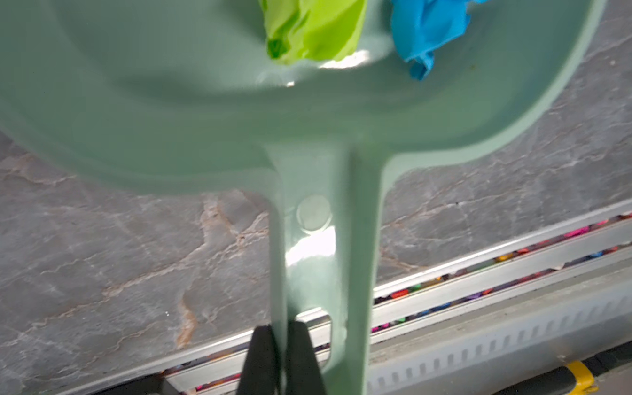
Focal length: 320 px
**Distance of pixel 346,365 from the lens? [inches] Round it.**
About 4 inches.

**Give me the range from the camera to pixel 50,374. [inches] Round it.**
About 7 inches.

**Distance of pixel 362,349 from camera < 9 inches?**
Yes.

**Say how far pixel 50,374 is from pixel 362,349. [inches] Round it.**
About 8 inches.

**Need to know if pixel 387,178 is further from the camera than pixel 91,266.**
No.

